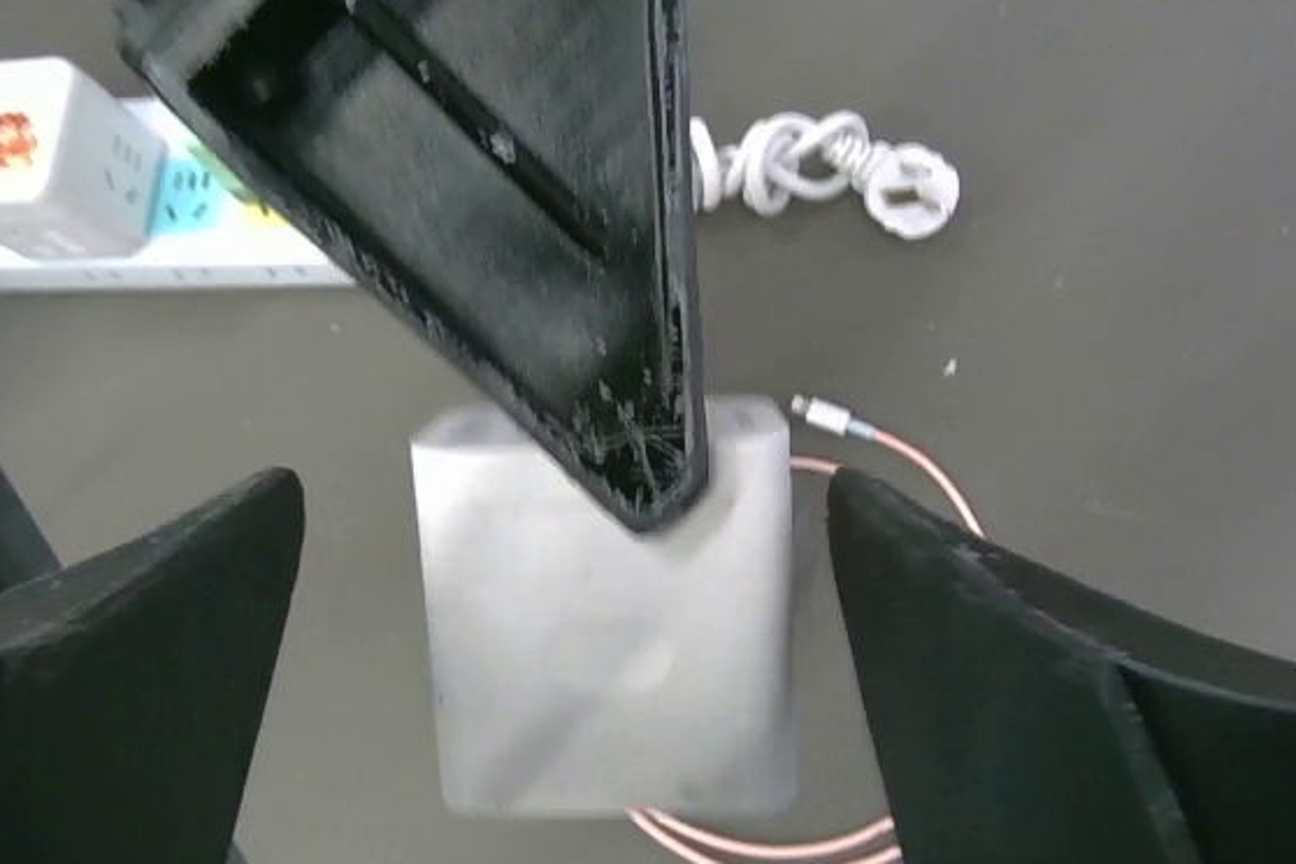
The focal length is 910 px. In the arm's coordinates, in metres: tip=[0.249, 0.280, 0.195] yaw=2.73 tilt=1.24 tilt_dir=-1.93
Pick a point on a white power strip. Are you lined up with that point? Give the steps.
White power strip: at (212, 240)
Where the gripper would land if lowered vertically: (564, 488)
Offset right in the image ≈ -0.167 m
Offset up in the image ≈ 0.141 m
Image right, in the arm's axes = (cos(yaw), sin(yaw)) = (cos(2.73), sin(2.73)) = (-0.916, 0.400)
Image up, in the arm's axes = (-sin(yaw), cos(yaw)) = (-0.400, -0.916)
Move = offset right × image right + offset up × image up = -0.167 × (-0.916, 0.400) + 0.141 × (-0.400, -0.916) = (0.097, -0.196) m
New position = tip + move = (0.249, 0.280) + (0.097, -0.196) = (0.346, 0.084) m
Length of the move = √(0.097² + (-0.196)²) = 0.219 m
Lined up (within 0.02 m)? 0.219 ≥ 0.02, so no
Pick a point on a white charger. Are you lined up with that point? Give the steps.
White charger: at (612, 665)
Where the gripper would land if lowered vertically: (564, 488)
Offset right in the image ≈ 0.009 m
Offset up in the image ≈ -0.028 m
Image right, in the arm's axes = (cos(yaw), sin(yaw)) = (cos(2.73), sin(2.73)) = (-0.916, 0.400)
Image up, in the arm's axes = (-sin(yaw), cos(yaw)) = (-0.400, -0.916)
Move = offset right × image right + offset up × image up = 0.009 × (-0.916, 0.400) + (-0.028) × (-0.400, -0.916) = (0.003, 0.029) m
New position = tip + move = (0.249, 0.280) + (0.003, 0.029) = (0.252, 0.309) m
Length of the move = √(0.003² + 0.029²) = 0.029 m
Lined up (within 0.02 m)? 0.029 ≥ 0.02, so no
